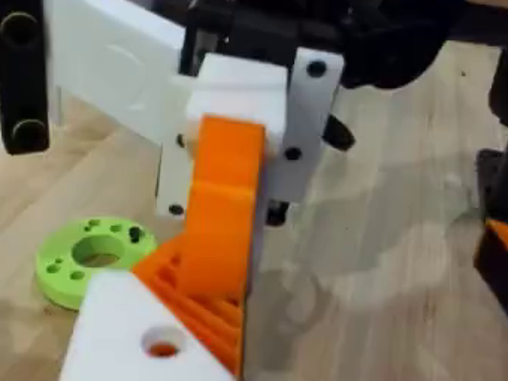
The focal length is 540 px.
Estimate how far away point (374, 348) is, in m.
0.362
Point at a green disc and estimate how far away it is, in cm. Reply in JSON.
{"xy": [100, 244], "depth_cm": 41.7}
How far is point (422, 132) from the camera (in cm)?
62.4
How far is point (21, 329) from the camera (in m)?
0.363
